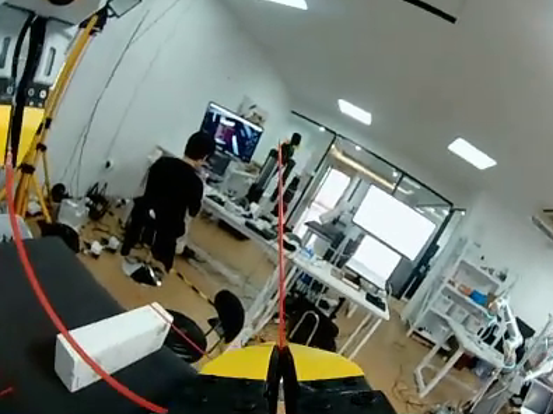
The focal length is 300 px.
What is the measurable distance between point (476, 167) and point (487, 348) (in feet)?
7.882

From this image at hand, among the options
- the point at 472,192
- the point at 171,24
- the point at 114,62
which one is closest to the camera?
the point at 114,62

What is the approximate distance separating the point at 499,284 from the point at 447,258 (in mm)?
1044

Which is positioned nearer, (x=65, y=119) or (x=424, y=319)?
(x=65, y=119)

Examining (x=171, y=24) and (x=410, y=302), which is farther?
(x=410, y=302)

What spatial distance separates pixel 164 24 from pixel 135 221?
194.9 cm

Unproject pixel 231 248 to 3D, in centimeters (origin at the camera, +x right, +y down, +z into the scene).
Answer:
(-58.2, 53.3, 377.6)

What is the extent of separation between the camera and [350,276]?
227.3 centimetres

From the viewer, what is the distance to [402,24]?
1.748 metres

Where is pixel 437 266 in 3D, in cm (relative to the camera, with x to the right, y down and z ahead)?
(274.3, 99.6, 442.8)

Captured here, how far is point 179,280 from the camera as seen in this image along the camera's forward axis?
239.3 centimetres

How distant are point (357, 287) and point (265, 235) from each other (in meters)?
0.786

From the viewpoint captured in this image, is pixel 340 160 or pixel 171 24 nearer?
pixel 171 24

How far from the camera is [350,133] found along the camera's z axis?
5.618 metres

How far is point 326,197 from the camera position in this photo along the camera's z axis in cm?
517.8

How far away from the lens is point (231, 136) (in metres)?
2.626

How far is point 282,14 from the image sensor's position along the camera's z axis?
2.605 m

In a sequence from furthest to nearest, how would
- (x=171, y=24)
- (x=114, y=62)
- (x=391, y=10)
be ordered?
(x=171, y=24), (x=114, y=62), (x=391, y=10)

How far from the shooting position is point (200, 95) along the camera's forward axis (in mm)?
3515

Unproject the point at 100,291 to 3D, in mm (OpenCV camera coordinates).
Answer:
(-482, 226, 677)

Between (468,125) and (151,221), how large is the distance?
3.090 meters

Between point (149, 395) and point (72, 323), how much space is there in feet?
0.797

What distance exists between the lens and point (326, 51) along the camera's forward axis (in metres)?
3.011
